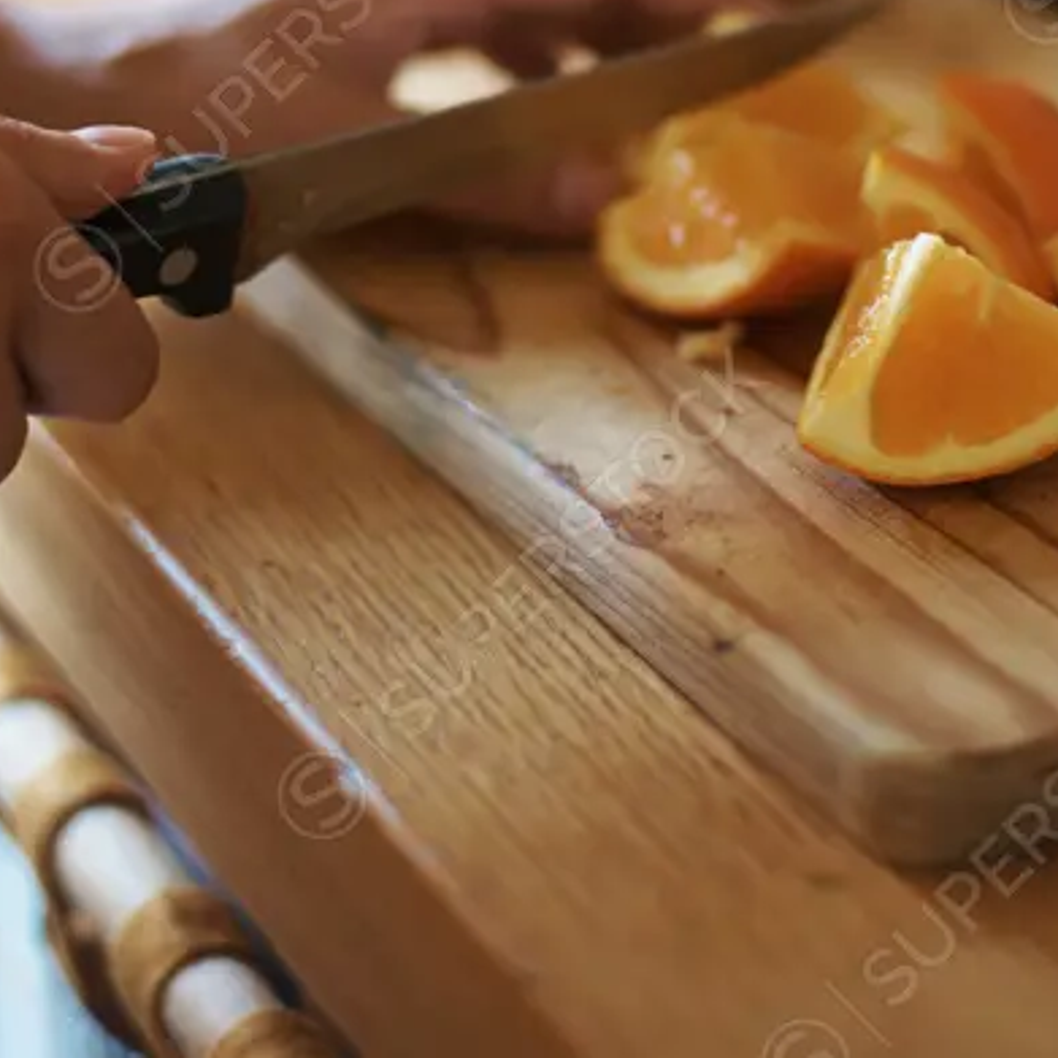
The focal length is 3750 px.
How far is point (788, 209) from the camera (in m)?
0.686
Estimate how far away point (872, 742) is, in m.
0.578
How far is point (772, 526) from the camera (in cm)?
62.8
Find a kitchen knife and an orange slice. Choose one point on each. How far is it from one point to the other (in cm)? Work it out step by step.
Kitchen knife: at (420, 161), depth ≈ 67.9 cm
Orange slice: at (953, 372), depth ≈ 63.4 cm
Offset in the image plane ≈ 9.8 cm
Depth offset = 67.9 - 63.4 = 4.5 cm
Total distance = √(offset in the image plane² + depth offset²) = √(9.8² + 4.5²) = 10.8 cm
